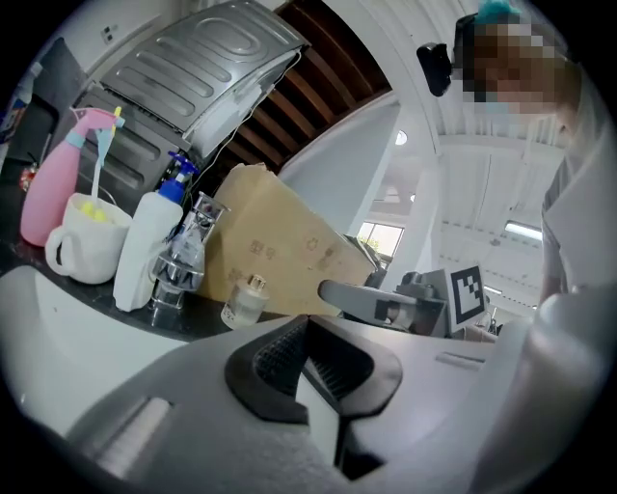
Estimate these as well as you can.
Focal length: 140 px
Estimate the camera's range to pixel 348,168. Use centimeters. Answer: Approximately 105.6 centimetres.
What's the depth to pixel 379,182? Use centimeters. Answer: Approximately 88.0 centimetres.
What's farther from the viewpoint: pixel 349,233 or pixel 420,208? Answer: Pixel 420,208.
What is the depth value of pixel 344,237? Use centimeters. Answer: Approximately 39.8 centimetres.
